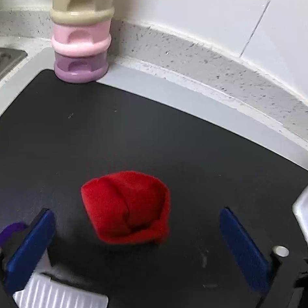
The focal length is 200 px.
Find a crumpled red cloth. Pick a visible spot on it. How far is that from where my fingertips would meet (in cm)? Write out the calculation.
Where the fingertips would meet: pixel (134, 206), depth: about 13.1 cm
Crumpled red cloth: pixel (127, 210), depth: about 11.4 cm
Ahead = object depth - fingertip depth = 11.4 - 13.1 = -1.7 cm
Right of the fingertips: about -0.4 cm
Down from the fingertips: about -0.2 cm
Total distance = sqrt(ahead^2 + right^2 + down^2) = sqrt((-1.7)^2 + (-0.4)^2 + (-0.2)^2) = 1.8 cm
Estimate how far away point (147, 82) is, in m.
0.257
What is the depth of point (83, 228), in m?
0.154
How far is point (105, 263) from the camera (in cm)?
14.3
